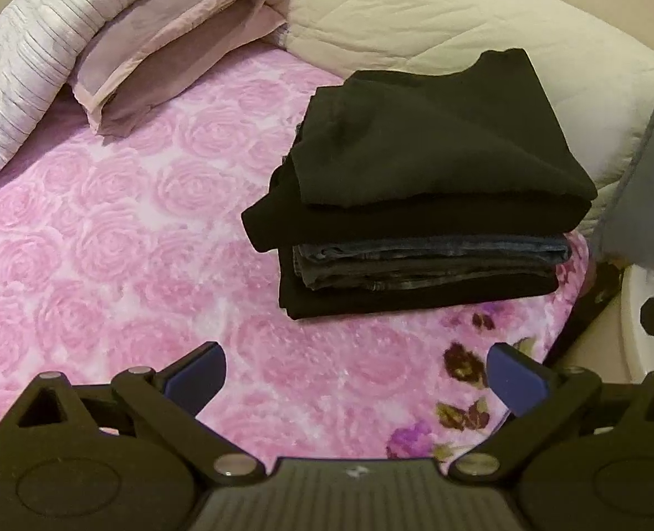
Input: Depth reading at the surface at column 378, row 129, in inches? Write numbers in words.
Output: Seventeen inches.
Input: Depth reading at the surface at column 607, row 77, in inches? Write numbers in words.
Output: Seventeen inches.
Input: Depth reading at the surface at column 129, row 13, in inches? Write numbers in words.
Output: Twenty-three inches.
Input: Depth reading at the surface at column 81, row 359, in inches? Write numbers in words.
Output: Seventeen inches.
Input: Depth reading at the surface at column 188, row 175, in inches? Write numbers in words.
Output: Twenty-four inches.
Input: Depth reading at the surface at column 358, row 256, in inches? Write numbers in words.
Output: Seventeen inches.
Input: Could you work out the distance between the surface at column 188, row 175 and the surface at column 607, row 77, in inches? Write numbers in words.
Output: Twenty-six inches.
